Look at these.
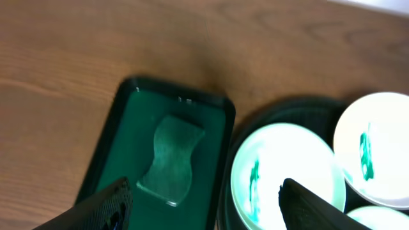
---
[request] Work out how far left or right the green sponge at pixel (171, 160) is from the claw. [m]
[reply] left 0.050
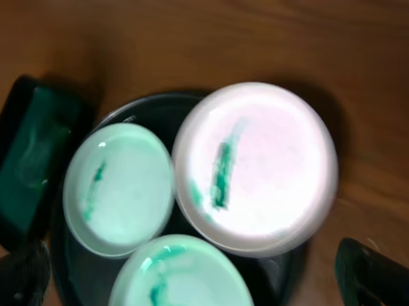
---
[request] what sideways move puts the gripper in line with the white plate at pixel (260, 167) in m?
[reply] right 0.080
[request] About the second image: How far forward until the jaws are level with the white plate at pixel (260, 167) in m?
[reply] 0.216
